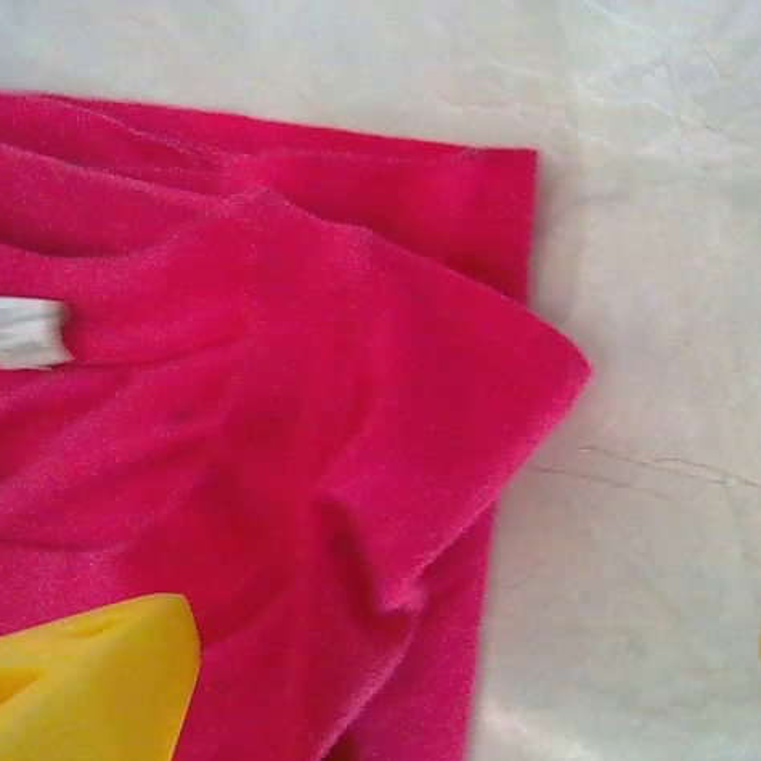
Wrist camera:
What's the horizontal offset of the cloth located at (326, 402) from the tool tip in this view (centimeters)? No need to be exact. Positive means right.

-3

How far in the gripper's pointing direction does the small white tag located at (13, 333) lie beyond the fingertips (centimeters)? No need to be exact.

8

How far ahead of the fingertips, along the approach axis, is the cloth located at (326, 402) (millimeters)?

63

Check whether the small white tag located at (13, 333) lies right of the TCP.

no

